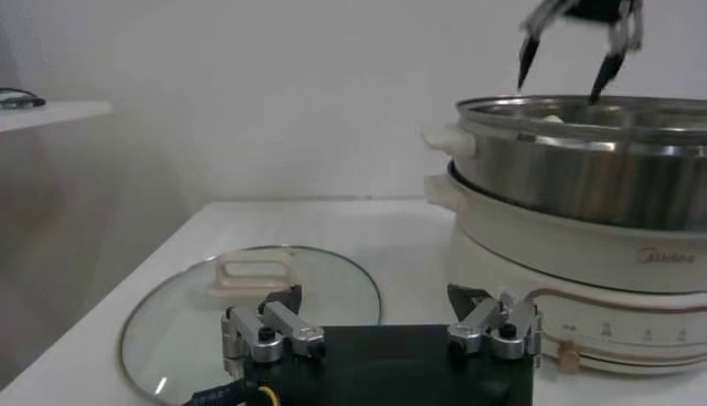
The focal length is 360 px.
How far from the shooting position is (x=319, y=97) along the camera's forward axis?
68.4 cm

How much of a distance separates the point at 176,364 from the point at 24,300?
790 millimetres

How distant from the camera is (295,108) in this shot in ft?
2.265

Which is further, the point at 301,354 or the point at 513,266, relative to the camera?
the point at 513,266

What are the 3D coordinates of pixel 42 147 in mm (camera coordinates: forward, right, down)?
(714, -626, -118)

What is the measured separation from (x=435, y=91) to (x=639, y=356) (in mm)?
518

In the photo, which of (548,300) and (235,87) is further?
(235,87)

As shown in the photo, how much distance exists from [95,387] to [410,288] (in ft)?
1.104

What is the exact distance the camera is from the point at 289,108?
69.0 centimetres

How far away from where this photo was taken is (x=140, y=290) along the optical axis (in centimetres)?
45.8

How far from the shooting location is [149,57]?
65.7 cm

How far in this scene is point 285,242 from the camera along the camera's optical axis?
1.902ft

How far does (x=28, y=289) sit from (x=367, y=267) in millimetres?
851

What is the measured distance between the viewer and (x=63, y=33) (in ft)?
2.106

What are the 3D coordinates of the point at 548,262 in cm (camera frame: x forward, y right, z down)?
(30.6, 16.3, 4.7)

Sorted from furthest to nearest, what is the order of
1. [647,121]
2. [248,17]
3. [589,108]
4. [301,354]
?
[248,17], [589,108], [647,121], [301,354]

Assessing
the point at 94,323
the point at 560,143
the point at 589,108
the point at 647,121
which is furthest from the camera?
the point at 589,108

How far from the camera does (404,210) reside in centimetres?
69.6

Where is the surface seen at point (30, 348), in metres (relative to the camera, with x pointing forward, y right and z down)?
(0.895, -0.812, 0.352)

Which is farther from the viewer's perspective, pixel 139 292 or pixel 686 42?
pixel 686 42

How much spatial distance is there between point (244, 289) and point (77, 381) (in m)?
0.165

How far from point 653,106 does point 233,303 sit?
0.557m

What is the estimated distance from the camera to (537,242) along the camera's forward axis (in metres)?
0.306
